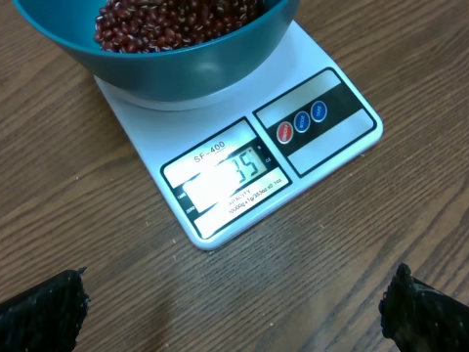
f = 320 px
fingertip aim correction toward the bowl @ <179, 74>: Left 28 millimetres / up 49 millimetres
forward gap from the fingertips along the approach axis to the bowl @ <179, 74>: 87 millimetres
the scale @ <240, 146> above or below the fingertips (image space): Above
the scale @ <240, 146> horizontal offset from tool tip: Right 1 millimetre
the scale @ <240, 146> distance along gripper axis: 127 millimetres
